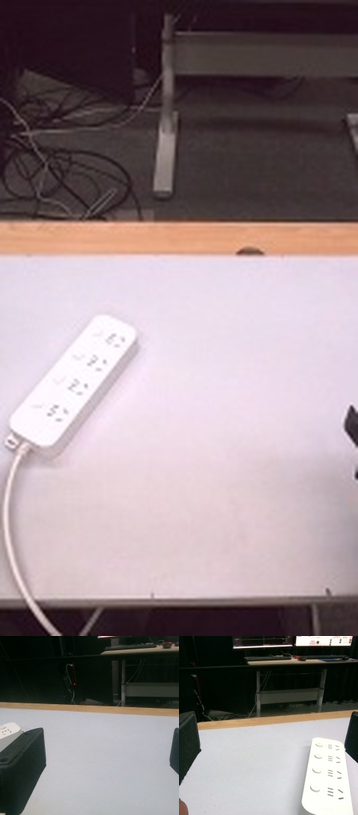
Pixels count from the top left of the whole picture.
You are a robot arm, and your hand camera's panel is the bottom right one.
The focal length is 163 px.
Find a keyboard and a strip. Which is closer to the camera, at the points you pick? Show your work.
Keyboard: pixel (268, 658), depth ~ 159.5 cm
Strip: pixel (326, 777), depth ~ 27.4 cm
Comparison: 27.4 < 159.5
Closer: strip
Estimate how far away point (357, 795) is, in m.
0.276
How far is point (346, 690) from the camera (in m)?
2.657
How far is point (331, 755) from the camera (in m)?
0.327
